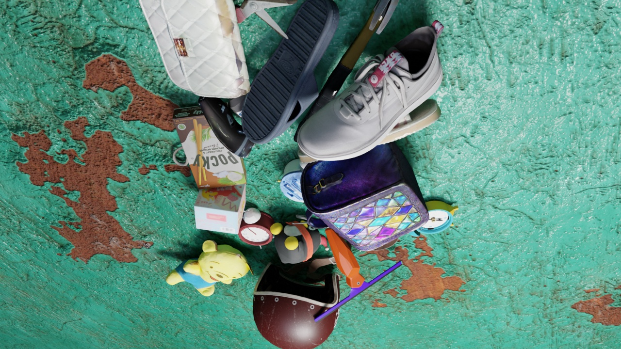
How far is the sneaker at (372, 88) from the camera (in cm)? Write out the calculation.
Opposite edges: (302, 159), (441, 68)
Physical size across the line of sight: about 24.1 cm
Size in the image = sqrt((441 - 302)^2 + (159 - 68)^2) = 166 px
Focal length: about 450 px
Distance = focal length * physical size / size in the image = 450 * 24.1 / 166 = 65.3 cm
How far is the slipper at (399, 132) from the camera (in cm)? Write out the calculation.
Opposite edges: (299, 163), (440, 109)
Physical size across the line of sight: about 26.1 cm
Size in the image = sqrt((440 - 299)^2 + (163 - 109)^2) = 151 px
Distance = focal length * physical size / size in the image = 450 * 26.1 / 151 = 77.8 cm
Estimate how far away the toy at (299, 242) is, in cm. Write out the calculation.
Opposite edges: (274, 242), (328, 242)
Physical size across the line of sight: about 12.4 cm
Size in the image = 328 - 274 = 54 px
Distance = focal length * physical size / size in the image = 450 * 12.4 / 54 = 103.3 cm
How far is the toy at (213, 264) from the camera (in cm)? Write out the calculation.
Opposite edges: (166, 281), (251, 270)
Physical size across the line of sight: about 22.1 cm
Size in the image = sqrt((251 - 166)^2 + (281 - 270)^2) = 86 px
Distance = focal length * physical size / size in the image = 450 * 22.1 / 86 = 115.6 cm
